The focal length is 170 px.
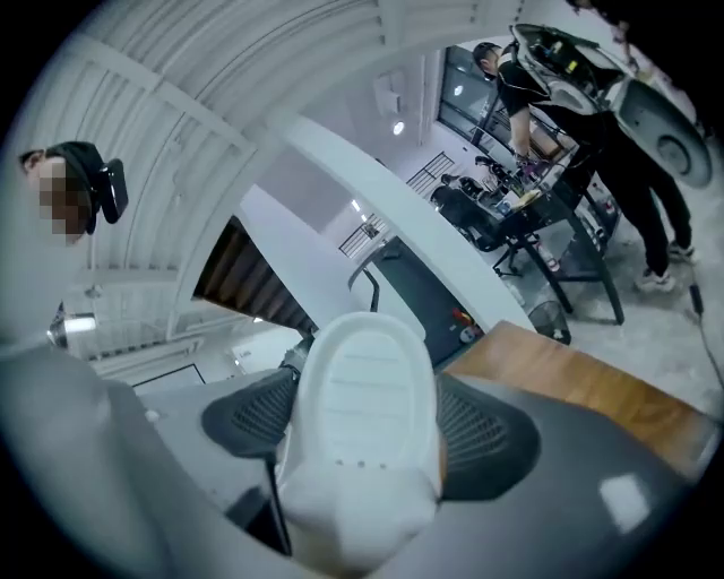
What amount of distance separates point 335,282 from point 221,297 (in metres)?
1.866

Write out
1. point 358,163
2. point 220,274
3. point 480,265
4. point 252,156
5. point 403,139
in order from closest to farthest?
point 480,265 → point 358,163 → point 252,156 → point 220,274 → point 403,139

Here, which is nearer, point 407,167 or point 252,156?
point 252,156

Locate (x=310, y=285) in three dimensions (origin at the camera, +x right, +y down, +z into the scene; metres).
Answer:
(-0.502, -0.048, 1.537)

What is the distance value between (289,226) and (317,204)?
3631 mm

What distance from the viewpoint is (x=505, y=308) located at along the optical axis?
29.66 inches

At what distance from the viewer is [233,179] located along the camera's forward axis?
1.192m

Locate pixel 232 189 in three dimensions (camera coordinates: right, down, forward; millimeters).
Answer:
(-1279, -982, 1260)

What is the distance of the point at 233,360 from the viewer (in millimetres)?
2943

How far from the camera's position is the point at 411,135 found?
524.0cm

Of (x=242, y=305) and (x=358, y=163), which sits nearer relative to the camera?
(x=358, y=163)

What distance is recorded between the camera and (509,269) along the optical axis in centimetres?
145.4

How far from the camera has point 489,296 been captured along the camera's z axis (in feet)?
2.538

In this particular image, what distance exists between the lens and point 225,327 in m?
3.104

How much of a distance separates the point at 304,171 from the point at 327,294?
4672mm

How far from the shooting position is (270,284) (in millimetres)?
2499

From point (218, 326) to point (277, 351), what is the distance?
64.79 inches
